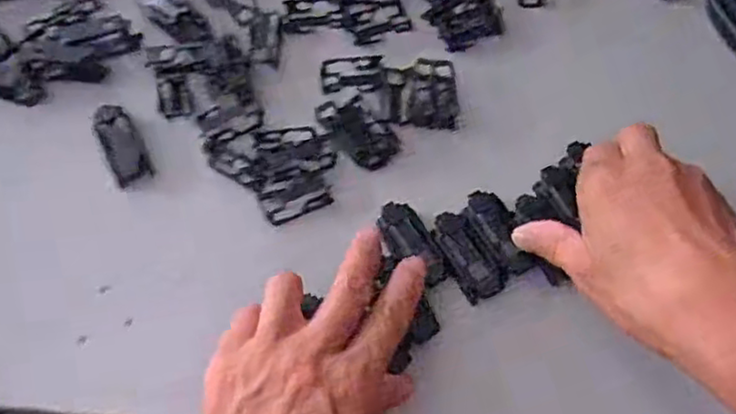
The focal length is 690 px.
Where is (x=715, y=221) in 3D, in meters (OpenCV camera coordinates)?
(0.148, 0.006, 0.296)

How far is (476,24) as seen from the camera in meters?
0.433

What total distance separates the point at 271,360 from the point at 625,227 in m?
0.162

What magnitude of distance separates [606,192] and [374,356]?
0.416ft

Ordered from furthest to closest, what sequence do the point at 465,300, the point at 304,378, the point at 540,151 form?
the point at 540,151
the point at 465,300
the point at 304,378

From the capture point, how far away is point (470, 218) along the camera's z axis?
0.376 m

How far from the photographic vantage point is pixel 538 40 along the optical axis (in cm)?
44.3

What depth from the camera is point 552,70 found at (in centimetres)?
43.9

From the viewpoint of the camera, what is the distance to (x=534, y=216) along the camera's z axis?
376 millimetres

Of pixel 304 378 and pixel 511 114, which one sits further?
pixel 511 114

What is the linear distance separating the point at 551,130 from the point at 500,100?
3.6 cm

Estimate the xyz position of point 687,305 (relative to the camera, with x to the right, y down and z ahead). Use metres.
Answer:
(0.127, 0.039, 0.277)

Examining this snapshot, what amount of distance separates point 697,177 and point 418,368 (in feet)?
0.527

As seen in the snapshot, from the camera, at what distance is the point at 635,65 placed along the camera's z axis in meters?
0.444

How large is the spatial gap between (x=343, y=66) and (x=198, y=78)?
88mm

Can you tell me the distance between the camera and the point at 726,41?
0.431 meters

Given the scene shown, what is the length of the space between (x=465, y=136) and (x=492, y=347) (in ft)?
0.409

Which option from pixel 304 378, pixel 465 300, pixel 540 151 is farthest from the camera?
pixel 540 151

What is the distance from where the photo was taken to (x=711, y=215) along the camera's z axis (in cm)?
29.9

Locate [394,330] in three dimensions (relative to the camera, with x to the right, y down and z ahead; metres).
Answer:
(0.012, 0.057, 0.321)

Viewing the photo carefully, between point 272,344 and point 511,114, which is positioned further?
point 511,114

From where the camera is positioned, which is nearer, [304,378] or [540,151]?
[304,378]

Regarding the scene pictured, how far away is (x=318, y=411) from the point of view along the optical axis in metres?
0.285
